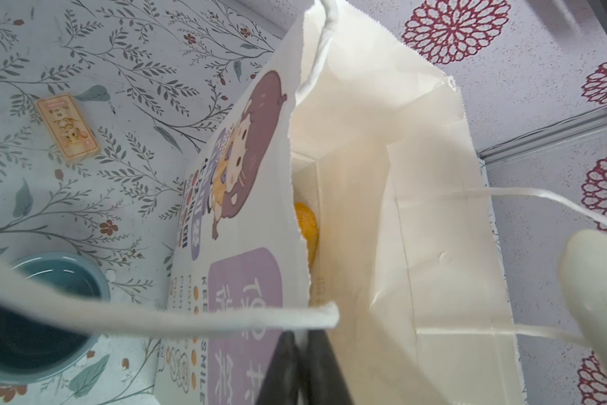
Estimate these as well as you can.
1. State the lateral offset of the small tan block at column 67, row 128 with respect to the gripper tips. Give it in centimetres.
left 22.2 centimetres
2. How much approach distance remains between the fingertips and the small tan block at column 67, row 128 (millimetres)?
approximately 216 millimetres
